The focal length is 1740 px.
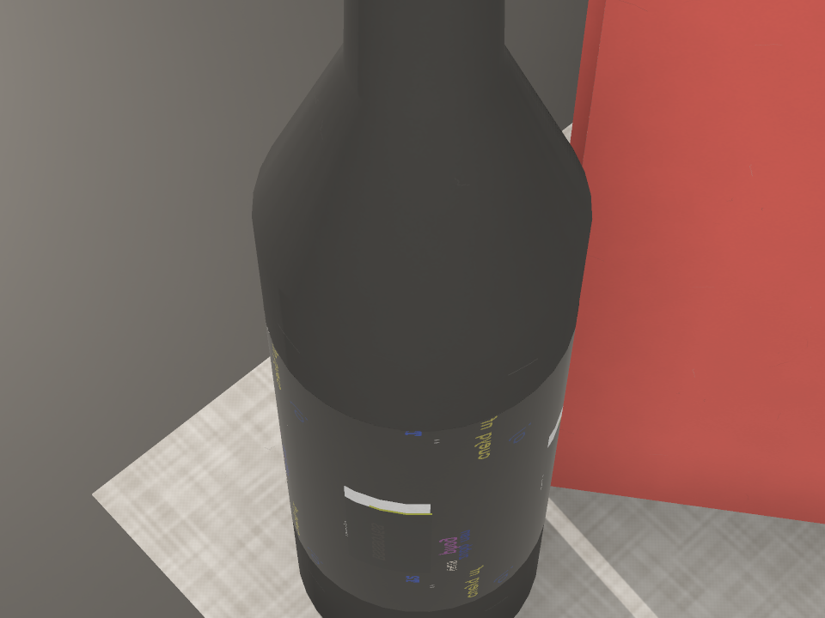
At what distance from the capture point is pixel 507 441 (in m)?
0.417

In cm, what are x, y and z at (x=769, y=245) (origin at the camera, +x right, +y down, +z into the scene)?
(8.8, -1.6, 42.7)

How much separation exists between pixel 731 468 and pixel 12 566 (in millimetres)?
225

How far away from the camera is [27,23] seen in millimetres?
659

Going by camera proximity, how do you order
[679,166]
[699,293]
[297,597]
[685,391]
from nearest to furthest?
1. [679,166]
2. [699,293]
3. [685,391]
4. [297,597]

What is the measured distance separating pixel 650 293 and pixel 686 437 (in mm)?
78

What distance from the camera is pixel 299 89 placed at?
25.31 inches

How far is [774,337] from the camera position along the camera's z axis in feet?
1.518

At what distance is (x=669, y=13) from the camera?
14.28 inches

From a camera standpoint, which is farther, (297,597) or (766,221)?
(297,597)

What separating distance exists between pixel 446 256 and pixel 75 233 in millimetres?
284

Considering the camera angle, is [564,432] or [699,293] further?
[564,432]

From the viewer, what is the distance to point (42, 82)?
0.644 meters

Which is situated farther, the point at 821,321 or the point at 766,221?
the point at 821,321

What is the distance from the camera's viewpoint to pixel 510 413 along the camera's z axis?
40.4cm

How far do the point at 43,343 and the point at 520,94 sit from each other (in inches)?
11.08

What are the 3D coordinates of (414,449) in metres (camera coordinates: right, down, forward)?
(0.001, 0.033, 0.407)

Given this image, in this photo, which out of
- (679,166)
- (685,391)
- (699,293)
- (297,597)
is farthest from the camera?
(297,597)

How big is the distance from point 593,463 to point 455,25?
0.250m

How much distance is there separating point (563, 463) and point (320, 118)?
21.9cm

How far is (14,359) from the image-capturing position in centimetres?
58.2

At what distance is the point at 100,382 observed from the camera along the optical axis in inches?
22.73

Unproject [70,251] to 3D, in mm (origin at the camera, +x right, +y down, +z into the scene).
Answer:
(-119, -20, 605)
